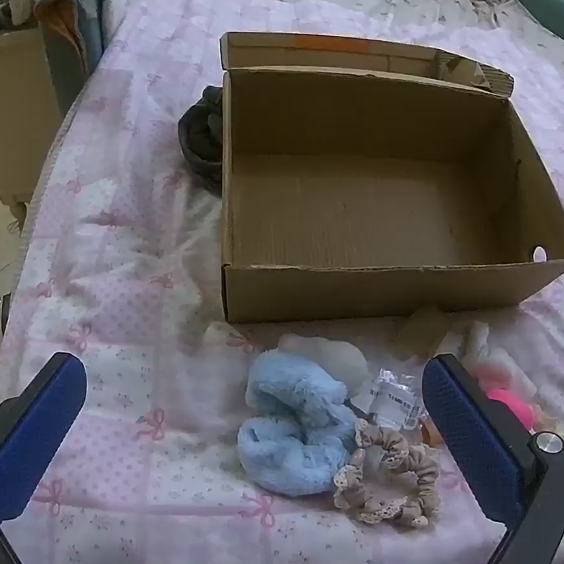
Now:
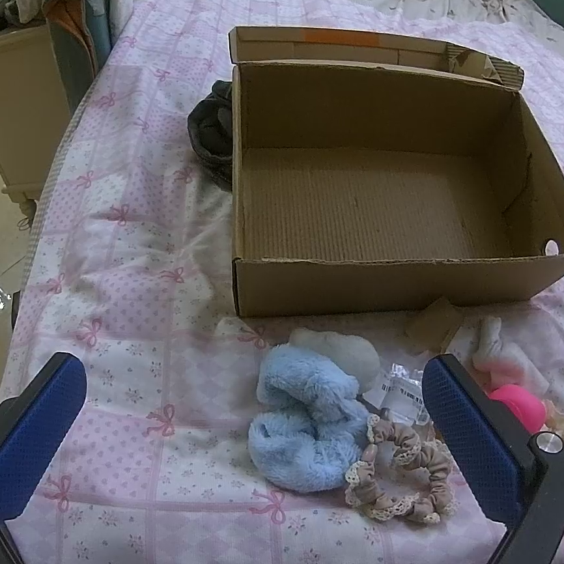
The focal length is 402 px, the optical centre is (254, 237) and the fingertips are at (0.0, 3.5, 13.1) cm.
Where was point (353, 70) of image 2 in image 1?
[343, 77]
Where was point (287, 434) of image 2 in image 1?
[275, 438]
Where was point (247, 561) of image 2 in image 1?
out of view
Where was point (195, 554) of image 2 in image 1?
[187, 558]
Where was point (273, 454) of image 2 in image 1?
[262, 459]
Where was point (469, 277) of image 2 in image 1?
[457, 283]
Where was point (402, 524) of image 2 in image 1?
[391, 527]
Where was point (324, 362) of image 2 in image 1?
[312, 367]
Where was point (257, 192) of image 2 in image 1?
[246, 198]
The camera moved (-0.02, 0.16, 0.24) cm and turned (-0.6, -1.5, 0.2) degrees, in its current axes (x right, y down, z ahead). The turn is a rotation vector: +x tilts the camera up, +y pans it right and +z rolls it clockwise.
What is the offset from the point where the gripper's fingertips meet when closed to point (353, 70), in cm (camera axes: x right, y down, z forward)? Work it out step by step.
Match in image 1: (343, 77)
Lens distortion: too large to triangulate
Depth by eye ≈ 31.1 cm
Right of the camera ≈ 8.4 cm
Down from the camera ≈ -14.1 cm
From the fingertips = (right, down, depth) − fingertips = (8.4, -14.1, 31.1) − (0.0, 3.5, 13.1) = (8.4, -17.6, 18.0) cm
Would the fingertips close on that exact spot? no
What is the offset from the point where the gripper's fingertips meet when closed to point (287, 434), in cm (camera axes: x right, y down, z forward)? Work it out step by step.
Match in image 1: (275, 438)
Lens distortion: too large to triangulate
Depth by eye ≈ 21.3 cm
Right of the camera ≈ 1.9 cm
Down from the camera ≈ 11.4 cm
From the fingertips = (right, down, depth) − fingertips = (1.9, 11.4, 21.3) − (0.0, 3.5, 13.1) = (1.9, 7.9, 8.2) cm
Would the fingertips close on that exact spot? no
